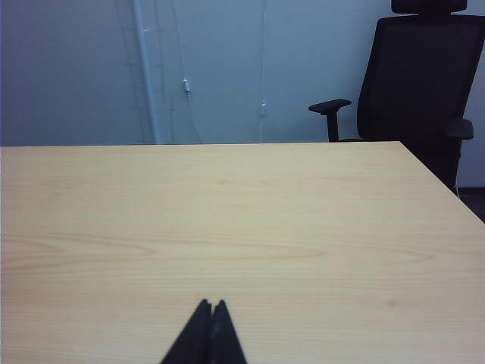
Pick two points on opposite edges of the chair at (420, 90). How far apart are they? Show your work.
True size ≈ 43.9 cm
Endpoints: (363, 84), (468, 96)
Apparent size = √((468 − 363)² + (96 − 84)²) = 106 px
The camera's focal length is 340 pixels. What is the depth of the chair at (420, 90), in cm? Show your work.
Distance = focal length × true size ÷ apparent size = 340 × 43.9 ÷ 106 = 140.8 cm
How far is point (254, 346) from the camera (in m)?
0.282
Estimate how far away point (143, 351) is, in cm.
28.2
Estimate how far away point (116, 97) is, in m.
1.878
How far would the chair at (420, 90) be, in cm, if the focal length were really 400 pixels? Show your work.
Distance = focal length × true size ÷ apparent size = 400 × 43.9 ÷ 106 = 165.7 cm
